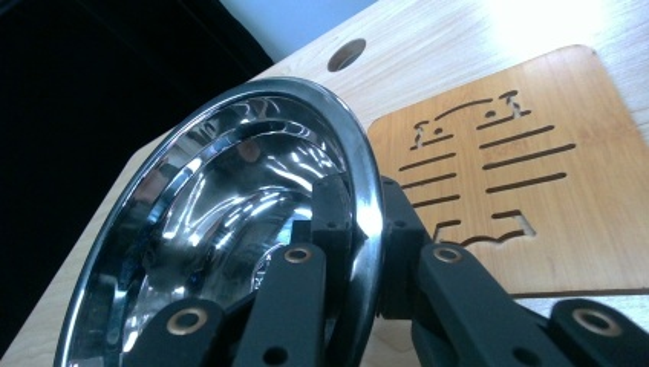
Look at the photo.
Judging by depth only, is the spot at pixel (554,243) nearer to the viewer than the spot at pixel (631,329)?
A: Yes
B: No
B

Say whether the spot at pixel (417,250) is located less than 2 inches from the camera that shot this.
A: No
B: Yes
A

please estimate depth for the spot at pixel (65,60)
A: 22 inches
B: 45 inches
B

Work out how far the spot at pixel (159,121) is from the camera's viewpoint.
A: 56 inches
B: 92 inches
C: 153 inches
A

